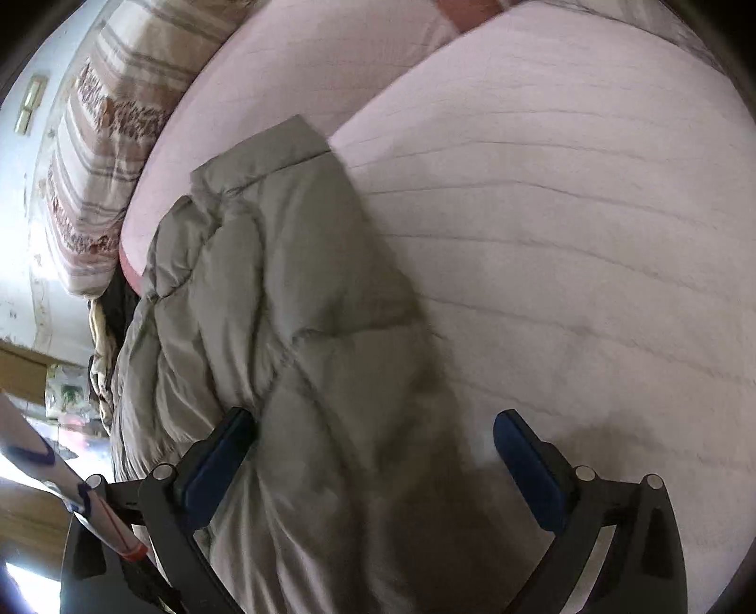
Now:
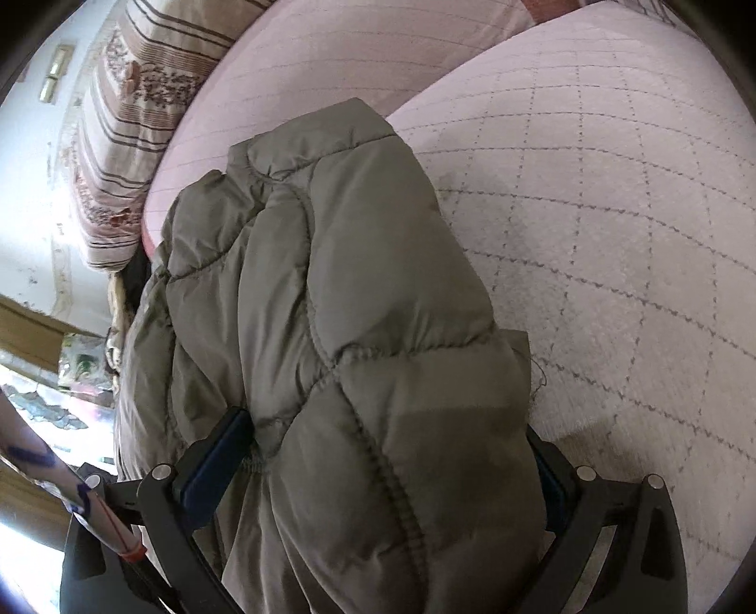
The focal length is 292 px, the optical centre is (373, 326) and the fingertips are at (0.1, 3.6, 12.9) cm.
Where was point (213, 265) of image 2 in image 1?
[187, 282]
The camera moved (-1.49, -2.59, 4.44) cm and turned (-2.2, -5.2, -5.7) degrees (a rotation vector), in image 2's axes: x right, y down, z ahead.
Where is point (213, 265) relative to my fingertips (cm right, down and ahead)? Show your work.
Same point in image 1: (187, 282)
Lens distortion: too large to triangulate
Depth ≈ 11.7 cm
Right of the camera ≈ -7.3 cm
Down from the camera ≈ -2.8 cm
Offset = (right, down, depth) − fingertips = (-7.3, -2.8, 11.7) − (0.1, 3.6, 12.9) = (-7.4, -6.4, -1.2) cm
Between the fingers? no
